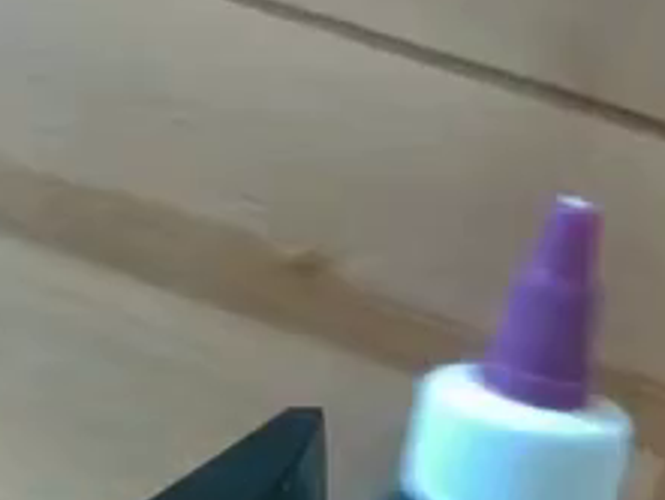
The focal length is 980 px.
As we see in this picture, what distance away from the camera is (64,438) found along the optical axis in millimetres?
160

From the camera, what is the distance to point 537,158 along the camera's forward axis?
0.139 m

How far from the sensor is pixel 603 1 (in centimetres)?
13.4

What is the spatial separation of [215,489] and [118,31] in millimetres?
86

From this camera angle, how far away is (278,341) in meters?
0.150

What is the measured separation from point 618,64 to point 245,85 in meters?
0.054

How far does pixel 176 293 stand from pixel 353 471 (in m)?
0.038

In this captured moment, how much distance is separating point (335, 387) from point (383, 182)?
0.104 ft

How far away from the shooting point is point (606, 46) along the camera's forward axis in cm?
13.5

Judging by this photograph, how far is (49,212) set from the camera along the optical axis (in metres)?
0.156

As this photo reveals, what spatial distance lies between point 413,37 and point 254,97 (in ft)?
0.082

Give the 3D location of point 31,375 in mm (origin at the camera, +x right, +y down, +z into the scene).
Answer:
(-46, 20, 160)

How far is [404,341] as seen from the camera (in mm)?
146

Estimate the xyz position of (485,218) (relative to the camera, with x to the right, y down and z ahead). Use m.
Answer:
(0.023, -0.005, 0.141)

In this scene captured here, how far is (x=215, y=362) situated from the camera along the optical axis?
0.502 feet

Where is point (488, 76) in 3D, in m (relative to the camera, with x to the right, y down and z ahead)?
(0.023, -0.024, 0.139)

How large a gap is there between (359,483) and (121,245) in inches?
2.01

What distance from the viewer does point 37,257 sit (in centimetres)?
15.7
